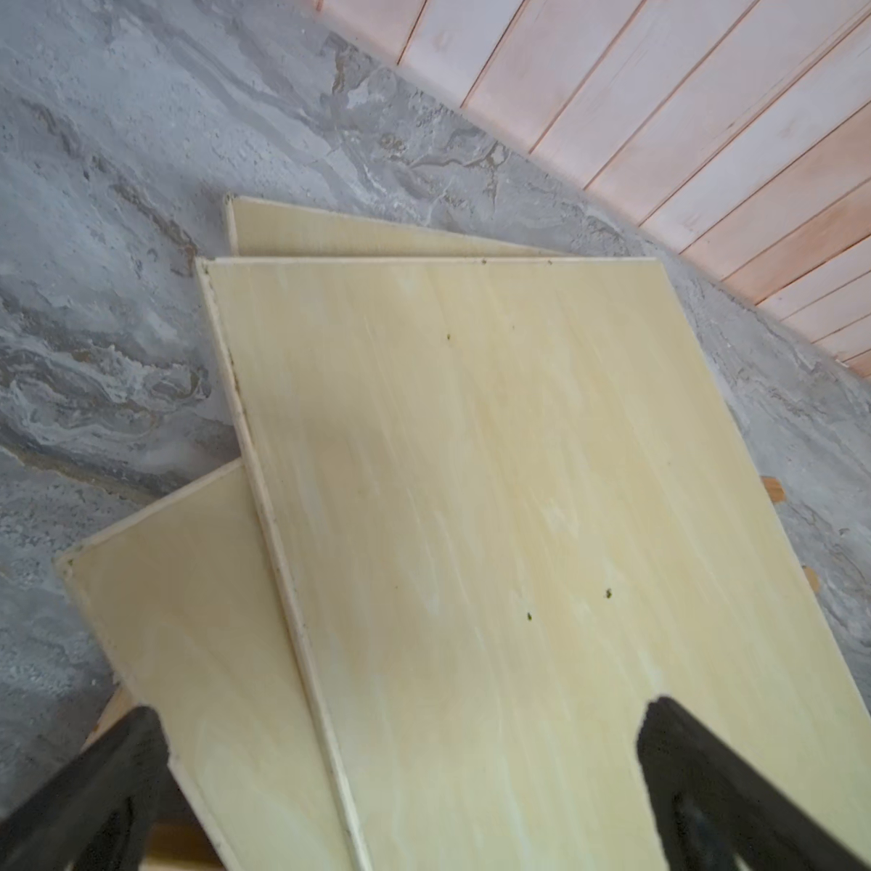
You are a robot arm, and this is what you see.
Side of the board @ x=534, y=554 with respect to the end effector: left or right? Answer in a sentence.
The lateral correction needed for the board @ x=534, y=554 is to the right.
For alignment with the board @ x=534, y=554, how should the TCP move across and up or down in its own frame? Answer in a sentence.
To center the board @ x=534, y=554 on the tool axis, the gripper moves 5.5 centimetres right and 4.4 centimetres down.
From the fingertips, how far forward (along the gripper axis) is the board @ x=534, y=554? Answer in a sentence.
The axial distance from the jaws to the board @ x=534, y=554 is 10.3 centimetres.
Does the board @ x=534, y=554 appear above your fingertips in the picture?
Yes.
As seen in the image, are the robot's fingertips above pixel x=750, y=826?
Yes.
